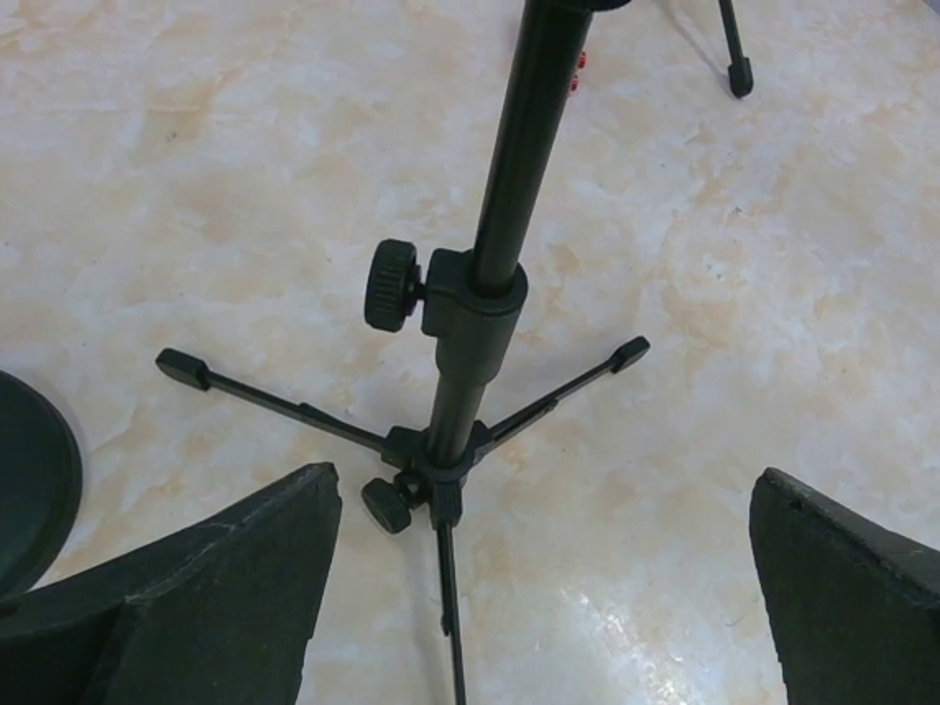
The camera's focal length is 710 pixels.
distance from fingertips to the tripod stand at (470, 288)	5cm
